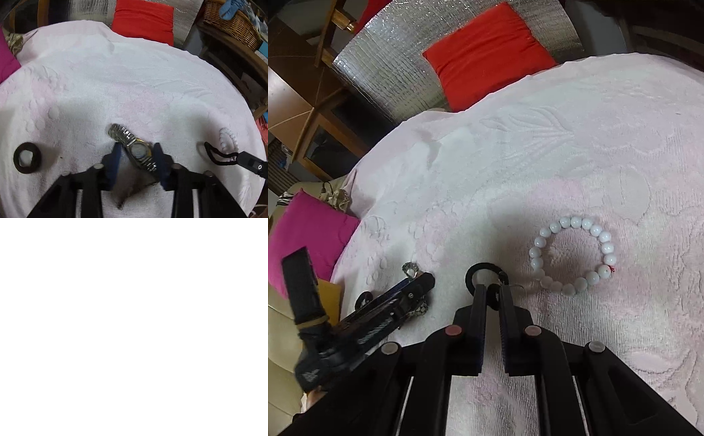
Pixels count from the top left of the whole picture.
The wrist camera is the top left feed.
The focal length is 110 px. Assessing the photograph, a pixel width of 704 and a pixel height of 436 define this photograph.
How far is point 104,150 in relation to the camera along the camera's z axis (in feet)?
0.372

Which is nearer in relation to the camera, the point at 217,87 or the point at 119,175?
the point at 119,175

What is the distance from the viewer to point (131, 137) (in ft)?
0.391

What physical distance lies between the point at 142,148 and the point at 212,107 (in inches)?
7.34

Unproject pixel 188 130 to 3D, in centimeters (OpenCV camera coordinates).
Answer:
(8.0, 3.1, 14.7)

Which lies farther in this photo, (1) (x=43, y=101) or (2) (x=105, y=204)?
(1) (x=43, y=101)

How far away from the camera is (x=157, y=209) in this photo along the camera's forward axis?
7.7cm

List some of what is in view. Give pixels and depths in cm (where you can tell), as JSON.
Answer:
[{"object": "wicker basket", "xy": [230, 22]}, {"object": "silver metal-link wristwatch", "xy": [136, 149], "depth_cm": 11.2}, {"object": "red cushion", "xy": [143, 19]}, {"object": "dark brown hair tie", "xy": [27, 158]}, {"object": "pale pink embossed towel", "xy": [118, 75], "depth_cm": 19.8}]

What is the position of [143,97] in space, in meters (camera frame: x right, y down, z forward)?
(0.014, -0.018, 0.169)

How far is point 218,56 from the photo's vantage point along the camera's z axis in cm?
70.2

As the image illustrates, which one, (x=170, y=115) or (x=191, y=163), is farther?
(x=170, y=115)

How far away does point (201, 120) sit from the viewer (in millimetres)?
165

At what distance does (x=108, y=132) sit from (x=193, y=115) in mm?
135

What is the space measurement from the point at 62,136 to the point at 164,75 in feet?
0.729

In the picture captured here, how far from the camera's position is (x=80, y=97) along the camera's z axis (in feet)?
0.498

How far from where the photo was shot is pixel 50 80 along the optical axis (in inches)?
6.45

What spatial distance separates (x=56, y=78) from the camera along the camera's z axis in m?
0.170

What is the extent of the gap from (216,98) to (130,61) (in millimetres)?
241
